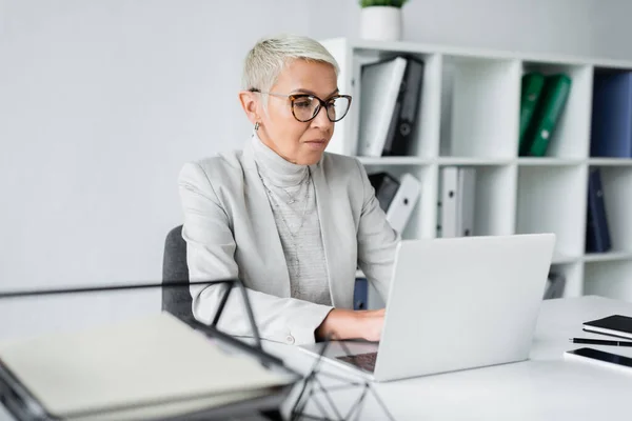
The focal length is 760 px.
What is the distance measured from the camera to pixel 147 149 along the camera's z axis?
2562 mm

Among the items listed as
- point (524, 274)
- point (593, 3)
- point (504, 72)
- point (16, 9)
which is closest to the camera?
point (524, 274)

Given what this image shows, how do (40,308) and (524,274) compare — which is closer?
(524,274)

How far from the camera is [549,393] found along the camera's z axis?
1.12 m

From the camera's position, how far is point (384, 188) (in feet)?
9.10

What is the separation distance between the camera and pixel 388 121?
2.64 metres

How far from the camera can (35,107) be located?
7.79 ft

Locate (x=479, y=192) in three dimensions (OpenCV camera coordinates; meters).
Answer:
(0.66, -0.07, 3.04)

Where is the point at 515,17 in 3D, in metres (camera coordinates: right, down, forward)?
(0.87, -0.84, 3.29)

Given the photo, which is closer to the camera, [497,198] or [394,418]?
[394,418]

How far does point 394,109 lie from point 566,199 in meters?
0.95

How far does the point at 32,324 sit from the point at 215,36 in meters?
1.15

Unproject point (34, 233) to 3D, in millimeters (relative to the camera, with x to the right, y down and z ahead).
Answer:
(-895, 72, 2402)

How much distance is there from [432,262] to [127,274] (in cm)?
170

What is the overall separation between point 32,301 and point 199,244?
1.11 metres

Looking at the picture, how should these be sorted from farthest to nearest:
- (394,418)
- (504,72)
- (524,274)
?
(504,72) → (524,274) → (394,418)

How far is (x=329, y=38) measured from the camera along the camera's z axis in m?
2.84

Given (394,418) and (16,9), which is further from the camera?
(16,9)

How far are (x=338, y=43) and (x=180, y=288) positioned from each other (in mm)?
1144

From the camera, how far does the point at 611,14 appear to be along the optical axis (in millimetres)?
3580

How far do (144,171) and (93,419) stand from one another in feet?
6.70

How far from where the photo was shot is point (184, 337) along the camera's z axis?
0.74 meters

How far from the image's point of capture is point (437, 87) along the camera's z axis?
2.71 m
